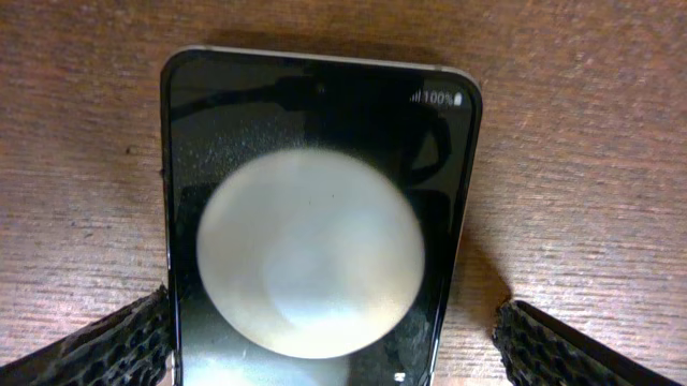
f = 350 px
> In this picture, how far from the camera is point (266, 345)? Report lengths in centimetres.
9.3 cm from the camera.
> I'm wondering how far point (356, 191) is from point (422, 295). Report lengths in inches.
My estimate is 1.3 in.
